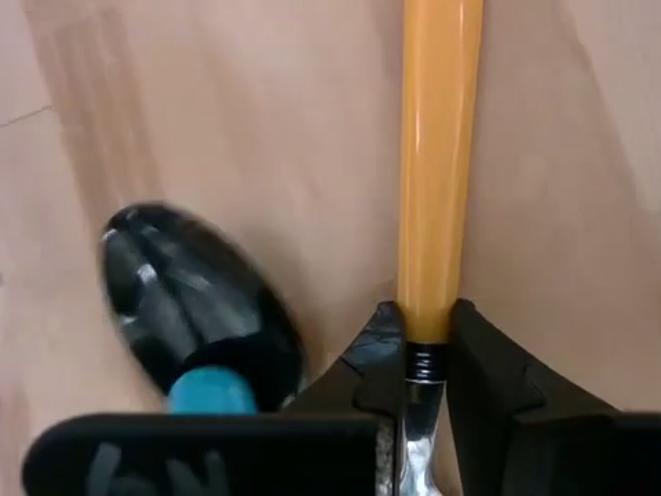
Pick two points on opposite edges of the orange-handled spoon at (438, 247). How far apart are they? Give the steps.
Real size ≈ 1.4 cm
Edges: (399, 246), (460, 248)
Size in the image = √((460 − 399)² + (248 − 246)²) = 61 px
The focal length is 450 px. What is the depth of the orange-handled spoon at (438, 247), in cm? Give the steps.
Depth = focal length × real size ÷ size in the image = 450 × 1.4 ÷ 61 = 10.3 cm
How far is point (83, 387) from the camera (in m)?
0.12
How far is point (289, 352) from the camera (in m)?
0.10
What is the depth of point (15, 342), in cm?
12.3
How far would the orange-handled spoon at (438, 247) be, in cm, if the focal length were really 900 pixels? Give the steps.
Depth = focal length × real size ÷ size in the image = 900 × 1.4 ÷ 61 = 20.7 cm
